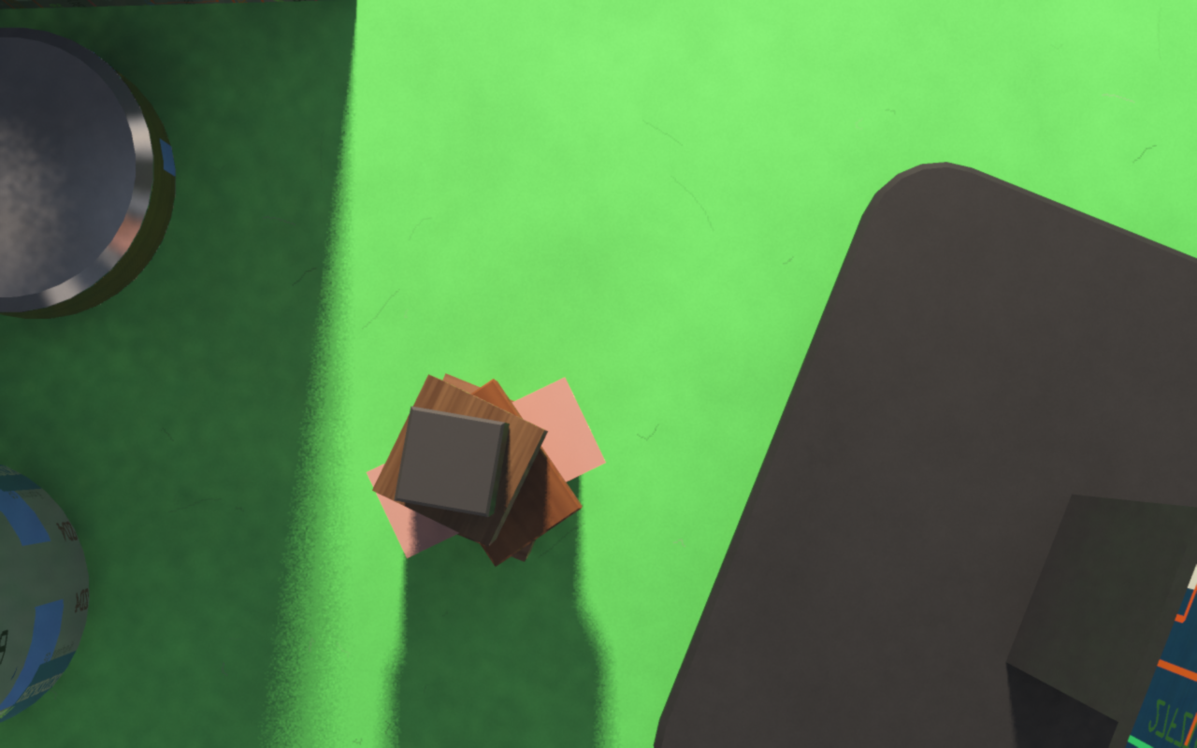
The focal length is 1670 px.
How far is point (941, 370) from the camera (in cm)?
51.3
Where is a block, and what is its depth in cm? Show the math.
Location: (452, 462)
Edge pixels: (402, 453), (500, 470)
Apparent size = √((500 − 402)² + (470 − 453)²) = 99 px
True size ≈ 2.3 cm
Distance = focal length × true size ÷ apparent size = 1670 × 2.3 ÷ 99 = 38.8 cm
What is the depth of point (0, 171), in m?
0.490
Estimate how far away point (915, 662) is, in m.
0.509
